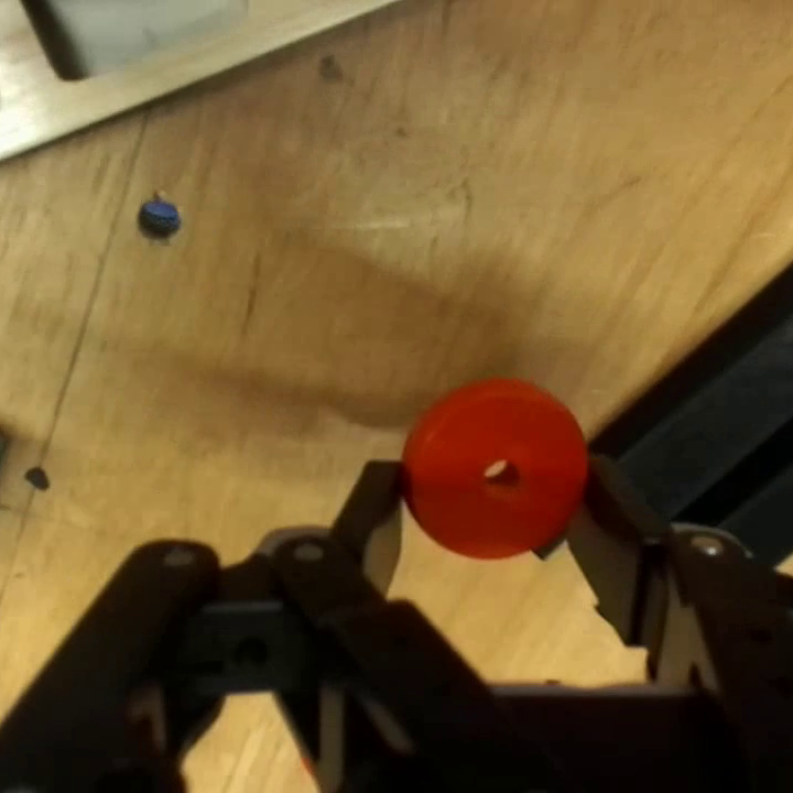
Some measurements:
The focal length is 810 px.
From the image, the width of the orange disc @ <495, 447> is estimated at 3.5 cm.
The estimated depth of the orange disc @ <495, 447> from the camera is 15.4 cm.
